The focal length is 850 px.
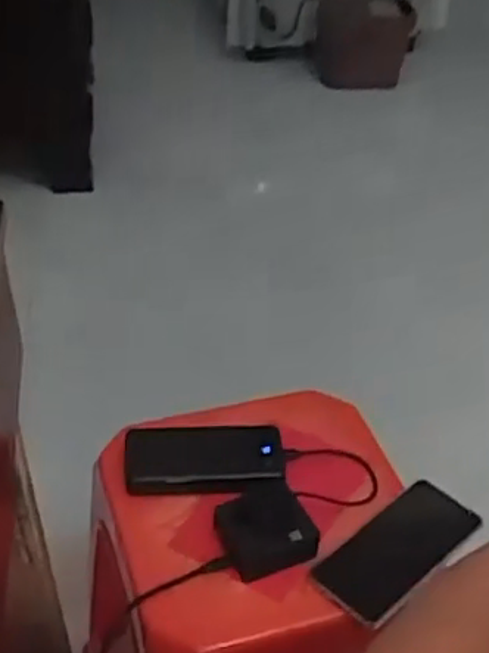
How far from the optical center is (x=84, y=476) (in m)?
2.027

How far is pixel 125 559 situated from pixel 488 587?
1.521ft

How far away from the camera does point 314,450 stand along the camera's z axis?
0.868 meters

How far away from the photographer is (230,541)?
75.6cm

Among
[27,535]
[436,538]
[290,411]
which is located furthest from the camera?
[290,411]

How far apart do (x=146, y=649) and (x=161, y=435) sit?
0.223 m

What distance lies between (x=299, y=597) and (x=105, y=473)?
0.239 meters

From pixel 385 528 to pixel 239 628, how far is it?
176 mm

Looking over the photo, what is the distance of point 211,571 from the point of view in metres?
0.746

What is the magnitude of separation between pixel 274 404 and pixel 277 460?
10.0 cm

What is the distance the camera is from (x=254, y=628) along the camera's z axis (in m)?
0.716

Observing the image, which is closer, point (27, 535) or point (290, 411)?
point (27, 535)

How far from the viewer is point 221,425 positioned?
2.879 feet

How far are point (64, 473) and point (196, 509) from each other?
1.251m

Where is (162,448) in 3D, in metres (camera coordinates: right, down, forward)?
(-0.082, 0.123, 0.835)

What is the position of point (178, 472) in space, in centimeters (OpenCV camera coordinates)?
(-6.4, 14.3, 81.8)

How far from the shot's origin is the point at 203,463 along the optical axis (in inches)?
32.60

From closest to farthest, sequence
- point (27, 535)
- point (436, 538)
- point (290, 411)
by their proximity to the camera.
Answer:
point (27, 535)
point (436, 538)
point (290, 411)

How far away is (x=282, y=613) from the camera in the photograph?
732mm

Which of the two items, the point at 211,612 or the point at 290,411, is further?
the point at 290,411

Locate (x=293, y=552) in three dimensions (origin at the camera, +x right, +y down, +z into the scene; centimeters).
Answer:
(4.5, 20.5, 75.1)

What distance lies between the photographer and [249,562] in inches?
29.37

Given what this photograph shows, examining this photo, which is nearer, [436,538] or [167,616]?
[167,616]
